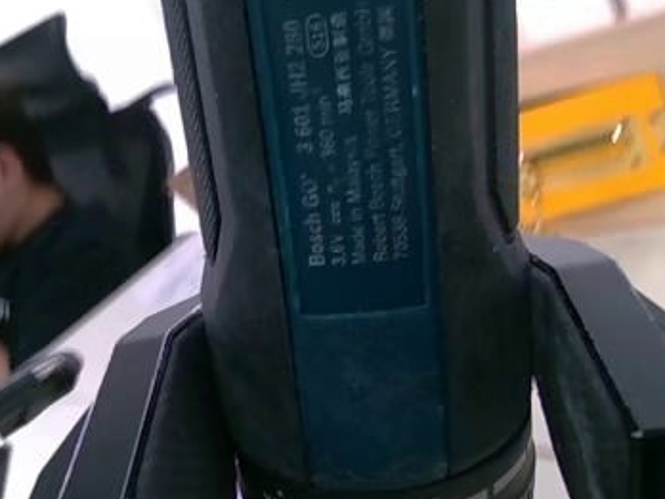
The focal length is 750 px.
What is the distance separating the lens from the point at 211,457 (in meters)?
0.08

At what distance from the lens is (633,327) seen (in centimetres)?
6.8

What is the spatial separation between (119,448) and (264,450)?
0.83 inches

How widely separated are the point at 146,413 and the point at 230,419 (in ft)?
0.06

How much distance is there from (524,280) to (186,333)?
37 mm

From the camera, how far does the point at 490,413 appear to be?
0.08 m

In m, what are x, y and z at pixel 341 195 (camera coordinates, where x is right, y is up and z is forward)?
(0.001, 0.005, 0.068)

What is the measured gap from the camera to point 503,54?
0.07 meters

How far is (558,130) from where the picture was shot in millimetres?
407

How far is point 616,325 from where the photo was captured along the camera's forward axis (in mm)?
69

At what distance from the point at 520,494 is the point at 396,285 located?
0.04m

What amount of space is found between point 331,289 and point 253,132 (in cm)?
1.7

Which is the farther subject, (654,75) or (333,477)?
(654,75)

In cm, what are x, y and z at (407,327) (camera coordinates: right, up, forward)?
(0.7, -0.8, 7.3)

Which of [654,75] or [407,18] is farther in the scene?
[654,75]

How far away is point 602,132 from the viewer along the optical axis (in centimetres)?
40.1

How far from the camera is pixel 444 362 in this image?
0.07 metres

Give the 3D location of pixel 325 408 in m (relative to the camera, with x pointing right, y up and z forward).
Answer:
(-0.001, -0.016, 0.077)

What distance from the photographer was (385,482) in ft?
0.27

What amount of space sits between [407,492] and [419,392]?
0.01m

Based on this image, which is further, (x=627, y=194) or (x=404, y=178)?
(x=627, y=194)
